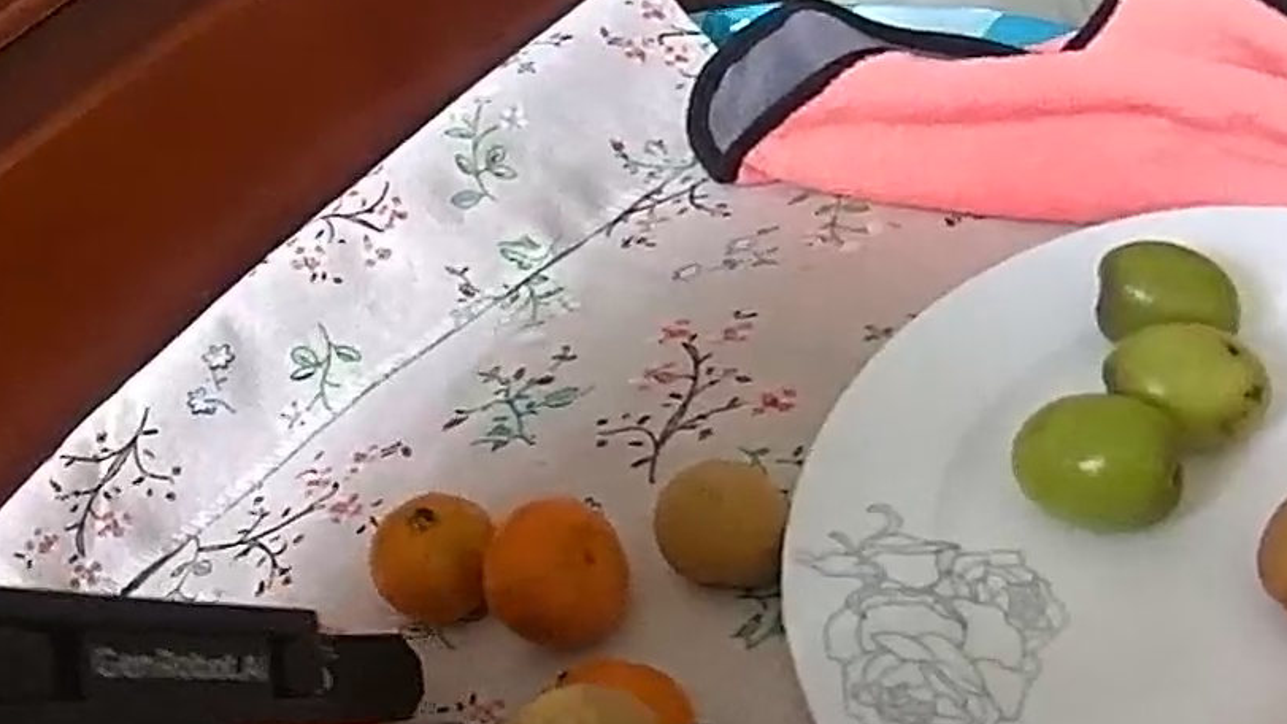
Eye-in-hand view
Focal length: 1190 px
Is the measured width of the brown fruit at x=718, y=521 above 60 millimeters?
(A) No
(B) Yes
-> (A) No
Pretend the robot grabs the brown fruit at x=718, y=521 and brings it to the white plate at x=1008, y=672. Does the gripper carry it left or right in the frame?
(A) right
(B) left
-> (A) right
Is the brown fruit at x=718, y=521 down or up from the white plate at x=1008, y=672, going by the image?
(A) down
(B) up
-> (B) up
